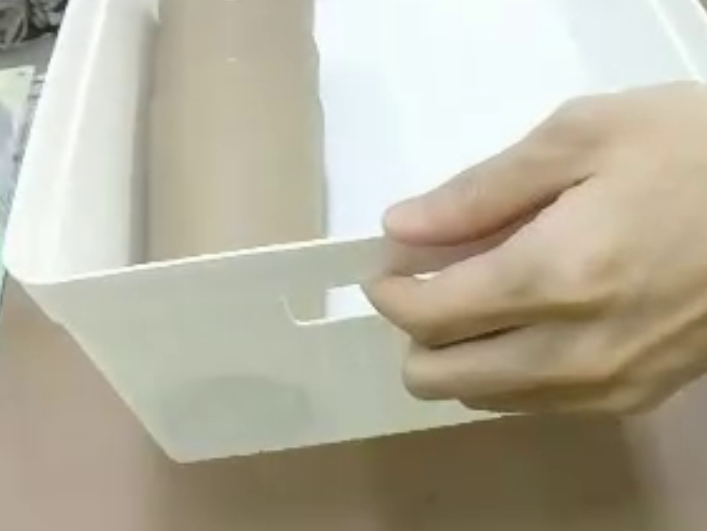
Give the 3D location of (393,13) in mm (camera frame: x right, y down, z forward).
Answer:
(25, -165, 575)

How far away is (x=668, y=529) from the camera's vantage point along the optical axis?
1.539 ft

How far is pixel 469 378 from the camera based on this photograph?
26.9 cm

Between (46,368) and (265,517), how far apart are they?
0.190 meters

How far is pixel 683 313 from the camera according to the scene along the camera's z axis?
0.243m

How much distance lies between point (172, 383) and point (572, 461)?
0.258 m

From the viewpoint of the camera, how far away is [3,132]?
94.5cm

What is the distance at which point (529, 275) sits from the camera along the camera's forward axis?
246 millimetres

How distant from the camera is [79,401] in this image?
56.0 centimetres

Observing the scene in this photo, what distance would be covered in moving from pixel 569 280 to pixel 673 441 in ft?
1.028

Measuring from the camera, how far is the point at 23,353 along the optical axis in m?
0.587

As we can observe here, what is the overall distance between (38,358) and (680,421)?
0.419 metres

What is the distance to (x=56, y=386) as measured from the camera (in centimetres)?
56.9

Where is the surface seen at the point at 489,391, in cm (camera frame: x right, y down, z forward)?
(4.1, 3.8, 26.9)

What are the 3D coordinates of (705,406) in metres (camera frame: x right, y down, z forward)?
(0.217, 0.087, 0.522)

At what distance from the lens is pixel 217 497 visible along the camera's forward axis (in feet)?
1.665
